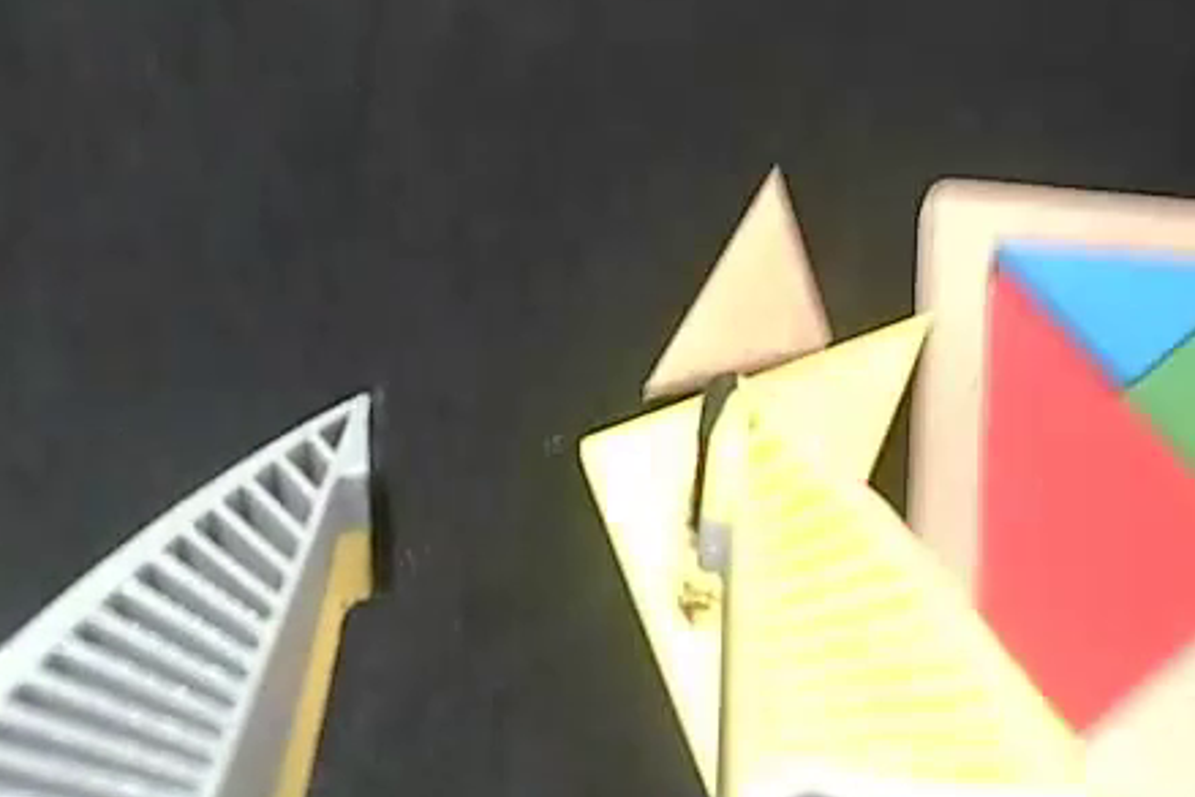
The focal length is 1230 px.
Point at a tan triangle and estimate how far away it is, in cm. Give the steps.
Pixel: (758, 314)
Edges: (705, 280), (817, 347)
Size in the image = sqrt((817 - 705)^2 + (347 - 280)^2) = 131 px
True size: about 2.4 cm
Depth = focal length * true size / size in the image = 1230 * 2.4 / 131 = 22.5 cm
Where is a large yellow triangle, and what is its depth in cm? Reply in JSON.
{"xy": [831, 403], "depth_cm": 23.0}
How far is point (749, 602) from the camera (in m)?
0.10
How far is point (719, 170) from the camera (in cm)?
23.9
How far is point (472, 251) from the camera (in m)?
0.24
